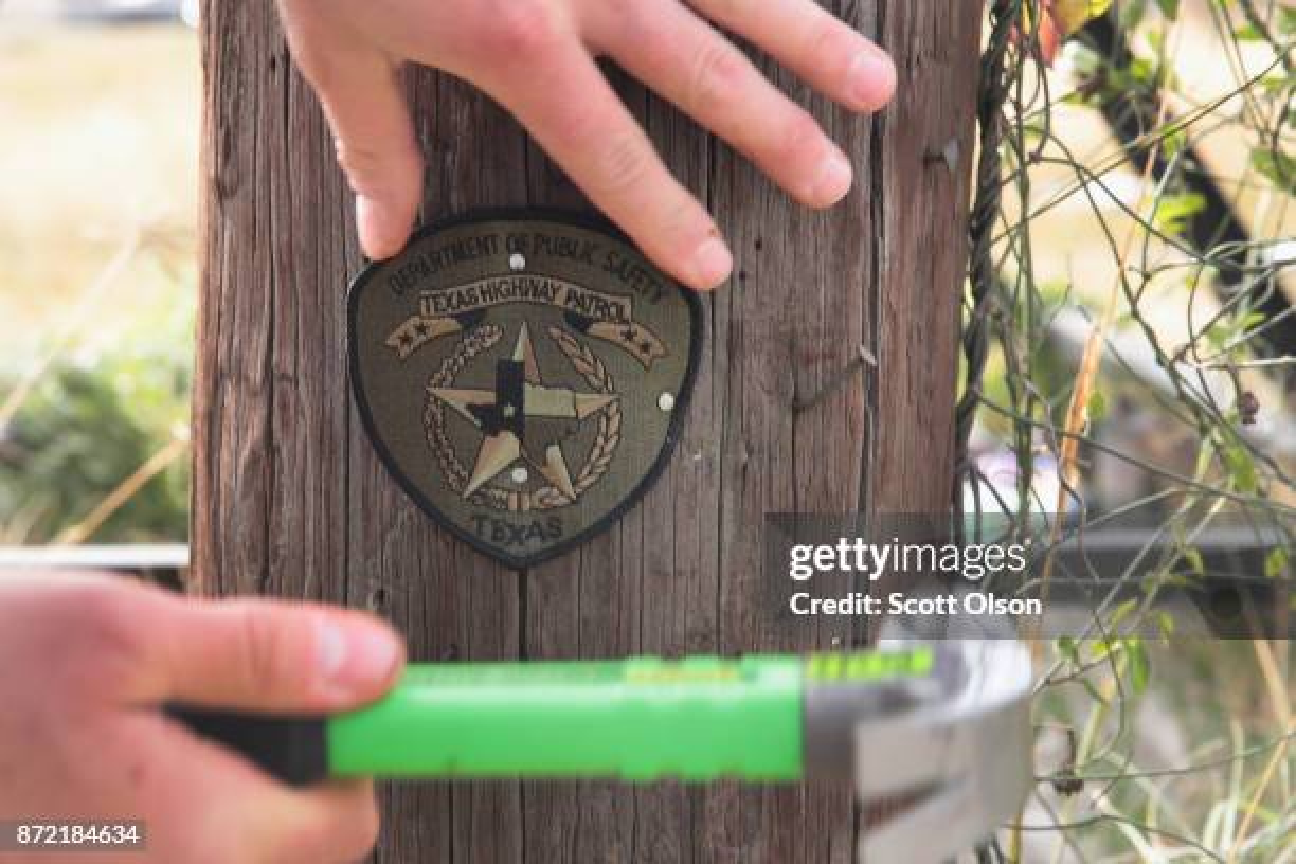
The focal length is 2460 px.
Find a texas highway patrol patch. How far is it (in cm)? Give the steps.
Pixel: (522, 375)
Edge pixels: (373, 265), (653, 477)
Span in pixels = sqrt((653 - 373)**2 + (477 - 265)**2) = 351 px
Actual span ~ 9.8 cm
Distance from the camera = focal length * actual span / span in pixels = 2460 * 9.8 / 351 = 68.7 cm
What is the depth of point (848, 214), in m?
0.679
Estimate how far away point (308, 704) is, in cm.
55.1
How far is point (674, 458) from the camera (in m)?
0.689
